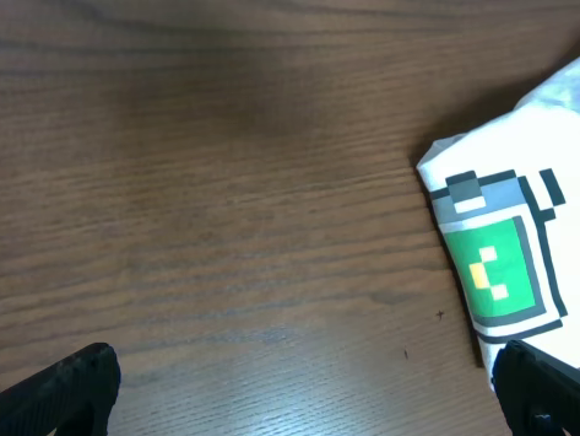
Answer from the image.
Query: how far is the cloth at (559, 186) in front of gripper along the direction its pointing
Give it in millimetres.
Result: Around 178 mm to go.
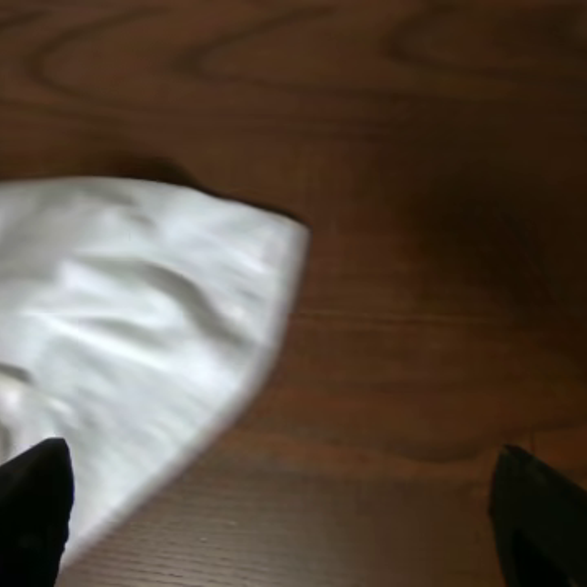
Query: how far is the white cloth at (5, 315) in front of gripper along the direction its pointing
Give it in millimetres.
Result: Around 199 mm to go.
